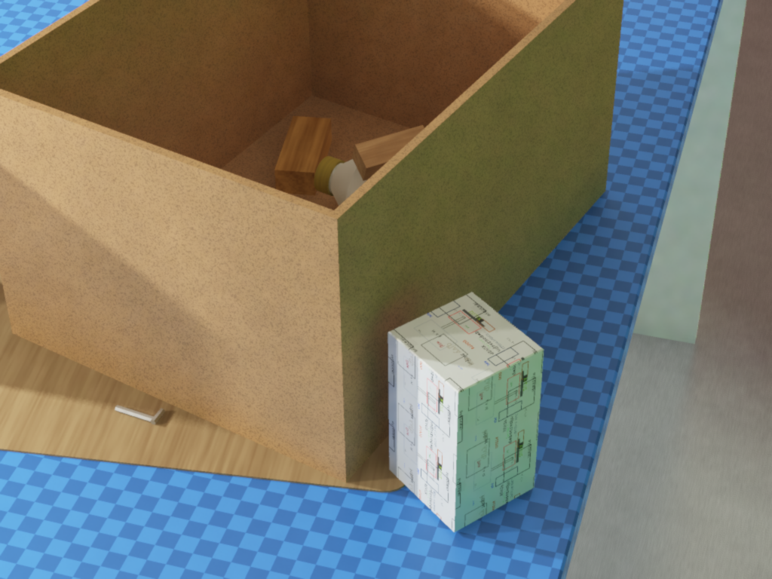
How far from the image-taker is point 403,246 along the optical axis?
1026mm

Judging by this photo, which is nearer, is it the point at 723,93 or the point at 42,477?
the point at 42,477

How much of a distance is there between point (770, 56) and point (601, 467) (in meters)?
1.141

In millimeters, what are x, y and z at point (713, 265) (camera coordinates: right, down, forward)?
(502, -36, 2433)

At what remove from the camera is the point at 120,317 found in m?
1.109

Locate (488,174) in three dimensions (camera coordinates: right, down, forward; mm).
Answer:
(71, -80, 1107)

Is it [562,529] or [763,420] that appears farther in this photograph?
[763,420]

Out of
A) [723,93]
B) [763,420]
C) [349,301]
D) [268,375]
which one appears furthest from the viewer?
[763,420]

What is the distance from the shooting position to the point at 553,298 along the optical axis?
122.7 cm

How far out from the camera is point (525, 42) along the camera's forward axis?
1.093 metres

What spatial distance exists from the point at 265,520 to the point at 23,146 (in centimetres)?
29.7

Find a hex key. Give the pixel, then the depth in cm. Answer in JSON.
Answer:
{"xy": [141, 415], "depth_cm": 112.0}

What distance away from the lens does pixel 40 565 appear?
101.9cm

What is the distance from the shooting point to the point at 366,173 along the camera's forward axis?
1224mm

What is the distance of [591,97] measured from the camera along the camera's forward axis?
1.233 meters

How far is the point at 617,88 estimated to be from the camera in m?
1.466

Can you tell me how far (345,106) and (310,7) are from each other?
97 millimetres

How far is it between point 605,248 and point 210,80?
349 millimetres
